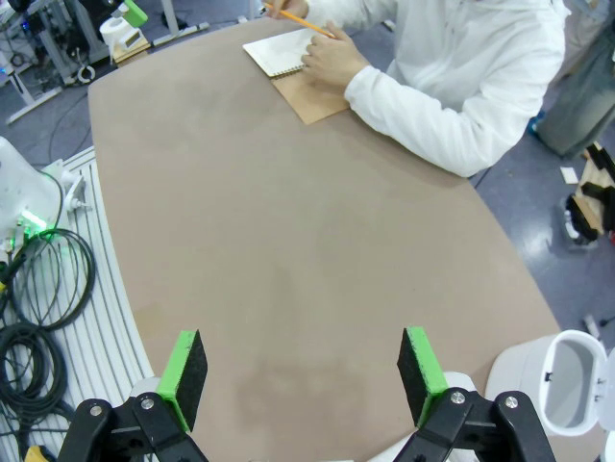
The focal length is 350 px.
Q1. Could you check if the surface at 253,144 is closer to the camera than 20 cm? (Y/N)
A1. N.

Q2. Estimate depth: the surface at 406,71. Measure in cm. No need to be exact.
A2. 70

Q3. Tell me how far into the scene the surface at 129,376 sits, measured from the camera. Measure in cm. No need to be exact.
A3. 55

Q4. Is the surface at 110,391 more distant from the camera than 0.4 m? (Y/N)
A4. Y.

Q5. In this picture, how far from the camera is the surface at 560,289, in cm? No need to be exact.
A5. 147

